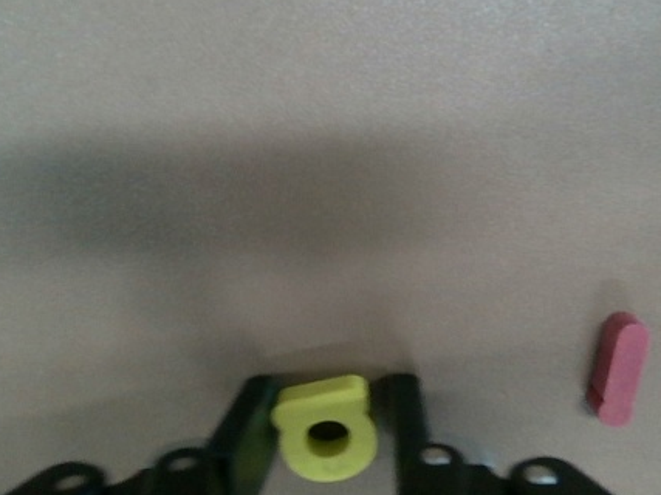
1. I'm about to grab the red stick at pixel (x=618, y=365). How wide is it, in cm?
Something like 1.2 cm.
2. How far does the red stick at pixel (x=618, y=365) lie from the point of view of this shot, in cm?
The red stick at pixel (x=618, y=365) sits about 15.0 cm away.
